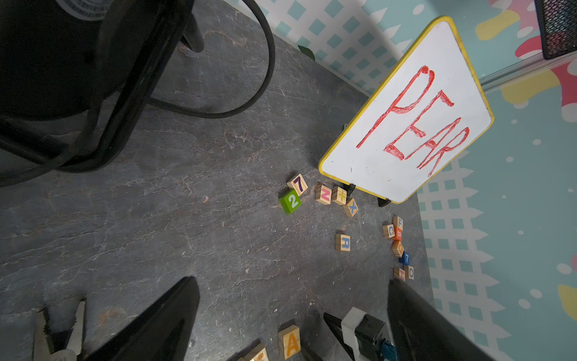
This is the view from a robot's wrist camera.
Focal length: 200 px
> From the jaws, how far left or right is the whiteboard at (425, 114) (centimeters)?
25.0 cm to the right
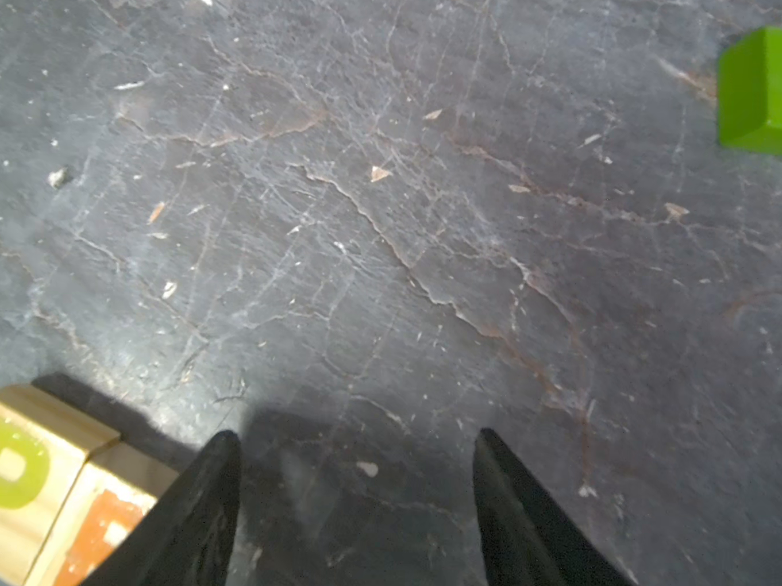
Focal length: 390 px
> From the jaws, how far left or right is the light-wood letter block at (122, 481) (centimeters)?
5.6 cm to the left
